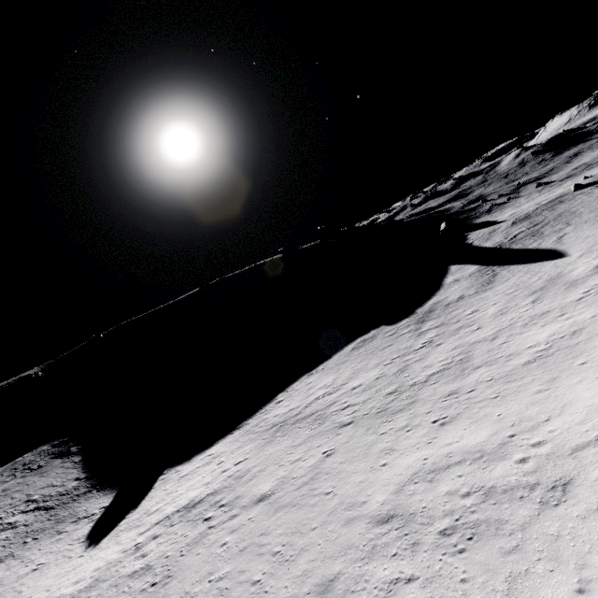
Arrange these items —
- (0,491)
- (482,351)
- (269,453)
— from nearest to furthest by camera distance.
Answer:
(482,351) → (269,453) → (0,491)

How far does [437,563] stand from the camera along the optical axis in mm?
8539

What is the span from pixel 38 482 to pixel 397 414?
46065 mm

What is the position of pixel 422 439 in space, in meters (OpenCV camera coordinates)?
(5.88, 6.68, 14.21)

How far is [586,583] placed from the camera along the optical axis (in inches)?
256

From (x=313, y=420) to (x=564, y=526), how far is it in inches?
667

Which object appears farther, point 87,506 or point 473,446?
point 87,506

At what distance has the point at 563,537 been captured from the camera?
7.55 m

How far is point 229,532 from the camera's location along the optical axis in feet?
49.6

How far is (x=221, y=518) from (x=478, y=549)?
1370cm

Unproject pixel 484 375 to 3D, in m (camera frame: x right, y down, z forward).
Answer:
(10.56, 4.33, 17.02)

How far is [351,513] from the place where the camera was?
12.1 metres

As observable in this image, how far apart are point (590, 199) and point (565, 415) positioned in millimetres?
42643

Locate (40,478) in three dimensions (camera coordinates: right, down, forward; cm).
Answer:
(-3294, 2293, 3812)

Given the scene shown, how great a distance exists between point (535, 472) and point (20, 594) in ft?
105

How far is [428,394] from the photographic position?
18.0 meters

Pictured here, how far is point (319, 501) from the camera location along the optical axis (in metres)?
13.7

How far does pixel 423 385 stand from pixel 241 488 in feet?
43.9

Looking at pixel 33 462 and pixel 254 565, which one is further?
pixel 33 462

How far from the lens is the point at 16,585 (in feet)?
70.6

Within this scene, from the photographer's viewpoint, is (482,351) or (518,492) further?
(482,351)

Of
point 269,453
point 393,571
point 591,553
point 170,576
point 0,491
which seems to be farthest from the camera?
point 0,491

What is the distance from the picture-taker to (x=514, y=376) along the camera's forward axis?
15461mm
